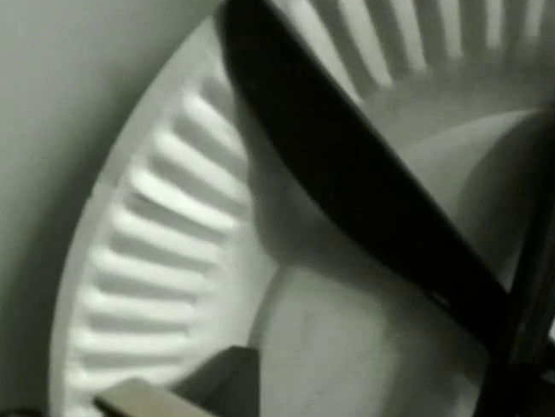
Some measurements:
Input: To move the white paper plate @ (x=454, y=38) toward the frame edge it is already nearest, should the wrist yaw left or right?
Output: left
Input: Starting at the middle of the photo, does the path to the white paper plate @ (x=454, y=38) head towards or away from the right border?
Output: towards
